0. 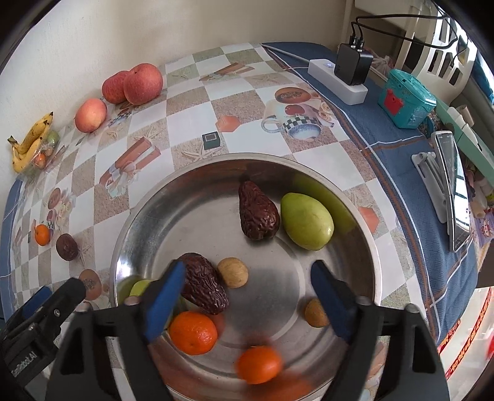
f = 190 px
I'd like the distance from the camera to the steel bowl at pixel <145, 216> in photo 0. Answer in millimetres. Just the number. 160
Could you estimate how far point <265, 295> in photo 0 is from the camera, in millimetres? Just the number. 154
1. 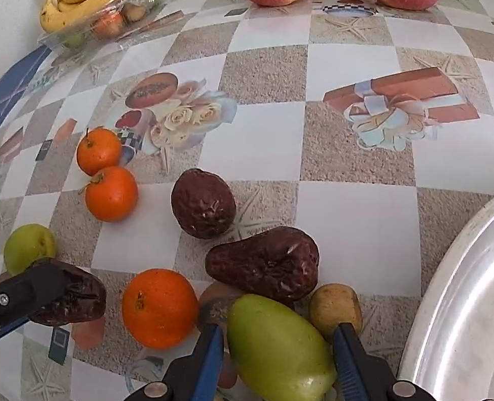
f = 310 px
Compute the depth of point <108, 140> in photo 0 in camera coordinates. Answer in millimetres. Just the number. 233
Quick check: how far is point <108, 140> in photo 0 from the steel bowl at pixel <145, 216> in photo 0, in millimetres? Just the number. 193
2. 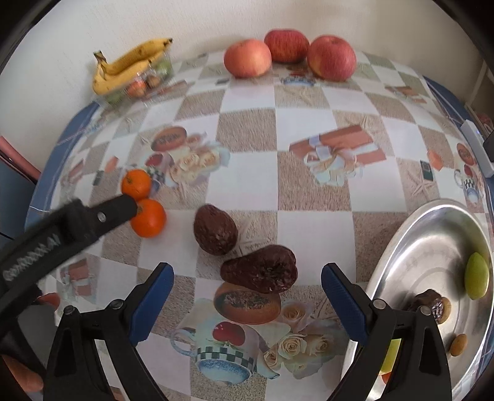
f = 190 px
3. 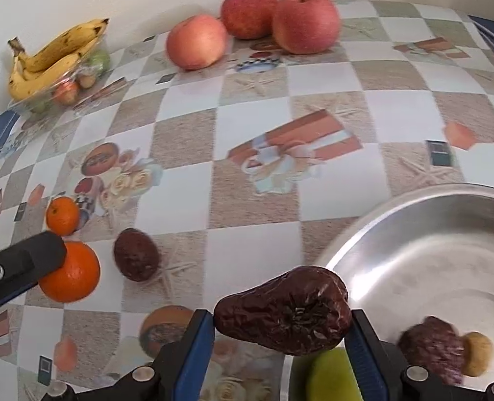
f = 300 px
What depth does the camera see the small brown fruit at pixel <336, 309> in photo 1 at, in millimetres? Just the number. 118
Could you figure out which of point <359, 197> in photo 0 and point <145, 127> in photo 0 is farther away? point <145, 127> in photo 0
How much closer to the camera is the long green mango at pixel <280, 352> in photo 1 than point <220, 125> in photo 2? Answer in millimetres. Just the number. 103
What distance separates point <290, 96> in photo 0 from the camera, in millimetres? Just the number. 227
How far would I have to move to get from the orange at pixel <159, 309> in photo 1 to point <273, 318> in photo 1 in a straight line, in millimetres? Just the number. 54
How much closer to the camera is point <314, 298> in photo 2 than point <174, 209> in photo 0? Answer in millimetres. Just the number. 46
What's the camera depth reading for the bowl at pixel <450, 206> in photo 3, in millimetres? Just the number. 155
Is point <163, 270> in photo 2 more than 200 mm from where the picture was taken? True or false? false
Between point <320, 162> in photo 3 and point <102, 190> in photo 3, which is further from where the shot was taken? point <102, 190> in photo 3
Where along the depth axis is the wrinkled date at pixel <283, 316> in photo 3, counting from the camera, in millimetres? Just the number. 96
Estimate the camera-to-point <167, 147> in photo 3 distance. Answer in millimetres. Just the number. 271
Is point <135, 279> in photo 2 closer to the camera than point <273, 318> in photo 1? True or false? false
